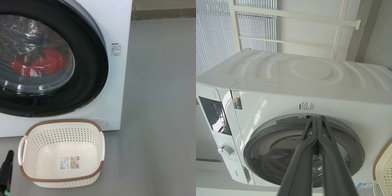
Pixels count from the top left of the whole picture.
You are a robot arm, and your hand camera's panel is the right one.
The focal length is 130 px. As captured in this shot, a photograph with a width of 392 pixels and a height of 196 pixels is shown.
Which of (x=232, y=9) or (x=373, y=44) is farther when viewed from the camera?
(x=232, y=9)

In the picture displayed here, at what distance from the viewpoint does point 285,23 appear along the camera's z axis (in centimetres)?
122.0

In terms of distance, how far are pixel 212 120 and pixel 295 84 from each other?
0.310 metres

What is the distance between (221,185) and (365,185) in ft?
7.033

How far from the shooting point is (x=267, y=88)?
0.422 meters

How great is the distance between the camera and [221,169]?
7.306 feet

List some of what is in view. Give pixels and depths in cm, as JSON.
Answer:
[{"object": "white rack", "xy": [291, 16], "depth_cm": 114.8}, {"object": "machine", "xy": [316, 73], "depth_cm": 55.1}]

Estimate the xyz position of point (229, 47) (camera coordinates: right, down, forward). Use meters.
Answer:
(-0.618, -0.481, 1.418)

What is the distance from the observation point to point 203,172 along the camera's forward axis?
86.19 inches

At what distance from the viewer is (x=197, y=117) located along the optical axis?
6.319ft

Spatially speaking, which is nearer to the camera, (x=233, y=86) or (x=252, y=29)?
(x=233, y=86)

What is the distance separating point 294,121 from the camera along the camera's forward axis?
41.1cm

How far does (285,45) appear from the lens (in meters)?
1.336

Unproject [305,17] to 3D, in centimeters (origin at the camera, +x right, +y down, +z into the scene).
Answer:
(9.5, -64.7, 112.6)

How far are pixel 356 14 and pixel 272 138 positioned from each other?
1.212 metres

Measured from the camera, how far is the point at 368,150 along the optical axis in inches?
19.72

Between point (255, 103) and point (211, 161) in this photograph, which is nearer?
point (255, 103)

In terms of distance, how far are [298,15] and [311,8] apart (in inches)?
4.66
